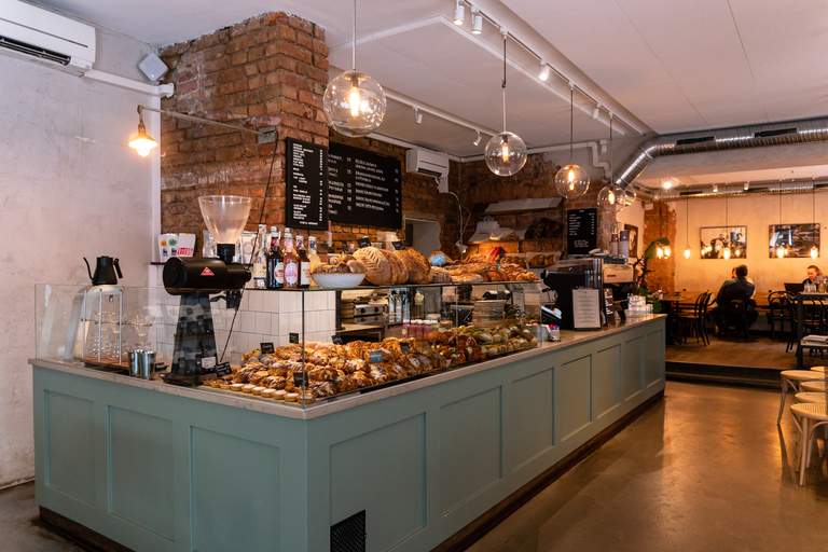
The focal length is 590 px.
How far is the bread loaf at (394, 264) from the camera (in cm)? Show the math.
Endpoints: (390, 250), (401, 284)
Physical size ~ 17.3 cm
Size in pixels = sqrt((401 - 390)**2 + (284 - 250)**2) = 36 px
Distance = focal length * physical size / size in pixels = 590 * 17.3 / 36 = 283.5 cm
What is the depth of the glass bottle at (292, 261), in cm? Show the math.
Endpoints: (289, 229), (289, 288)
Physical size ~ 24.6 cm
Size in pixels = 288 - 229 = 59 px
Distance = focal length * physical size / size in pixels = 590 * 24.6 / 59 = 246.0 cm
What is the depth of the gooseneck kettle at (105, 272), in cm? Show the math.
Endpoints: (87, 271), (122, 272)
Physical size ~ 19.3 cm
Size in pixels = sqrt((122 - 87)**2 + (272 - 271)**2) = 35 px
Distance = focal length * physical size / size in pixels = 590 * 19.3 / 35 = 325.3 cm
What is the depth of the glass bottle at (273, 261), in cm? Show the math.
Endpoints: (274, 227), (273, 288)
Physical size ~ 25.7 cm
Size in pixels = sqrt((274 - 273)**2 + (288 - 227)**2) = 61 px
Distance = focal length * physical size / size in pixels = 590 * 25.7 / 61 = 248.6 cm
